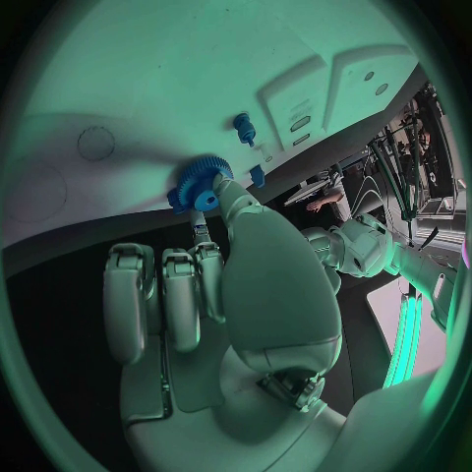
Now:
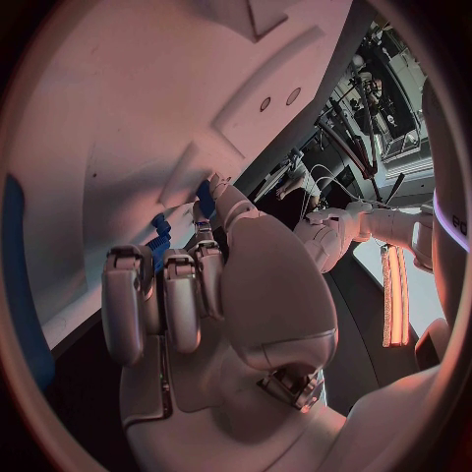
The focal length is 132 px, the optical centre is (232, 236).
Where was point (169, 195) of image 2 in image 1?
[277, 90]
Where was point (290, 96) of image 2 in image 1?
[379, 87]
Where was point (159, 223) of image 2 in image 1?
[244, 123]
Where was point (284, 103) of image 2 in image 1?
[373, 90]
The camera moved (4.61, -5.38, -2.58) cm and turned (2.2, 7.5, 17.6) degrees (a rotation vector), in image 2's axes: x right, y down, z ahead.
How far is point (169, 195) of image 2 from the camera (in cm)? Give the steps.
In image 1: (277, 90)
Lens distortion: too large to triangulate
Depth ≈ 9.6 cm
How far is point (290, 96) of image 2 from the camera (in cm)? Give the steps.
In image 1: (379, 87)
Lens distortion: too large to triangulate
Depth ≈ 9.8 cm
